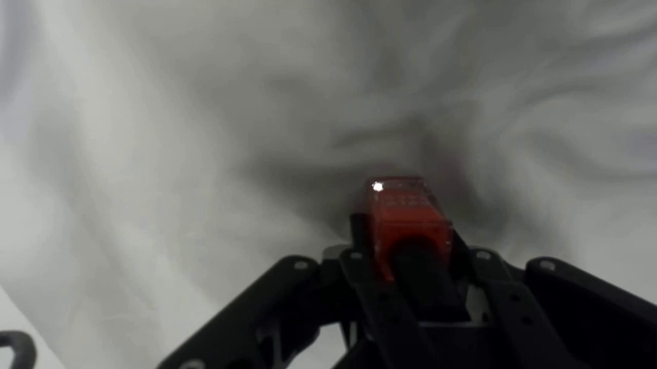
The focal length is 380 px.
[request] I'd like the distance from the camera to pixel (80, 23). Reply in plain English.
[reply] Pixel (80, 23) sits about 144 millimeters away.
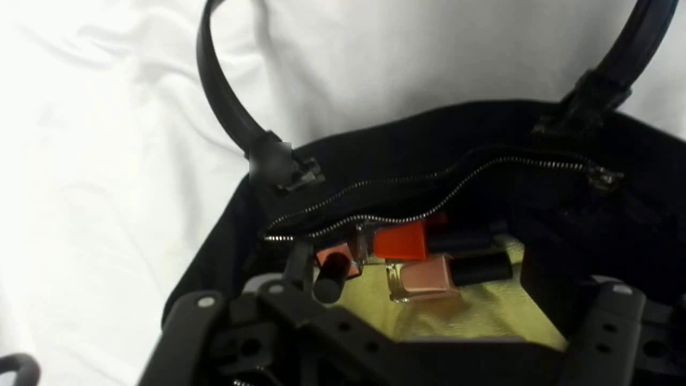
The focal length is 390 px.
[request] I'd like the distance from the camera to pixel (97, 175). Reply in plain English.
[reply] Pixel (97, 175) sits about 332 millimeters away.
